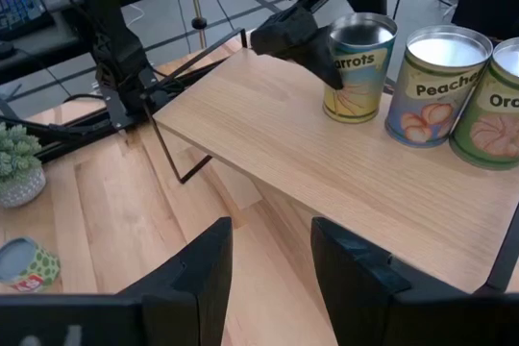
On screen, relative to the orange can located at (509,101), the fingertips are lower.
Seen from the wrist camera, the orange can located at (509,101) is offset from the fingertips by 19.9 cm right.
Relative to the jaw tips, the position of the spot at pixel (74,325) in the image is lower.
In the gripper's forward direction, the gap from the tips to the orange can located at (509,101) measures 15.6 cm.
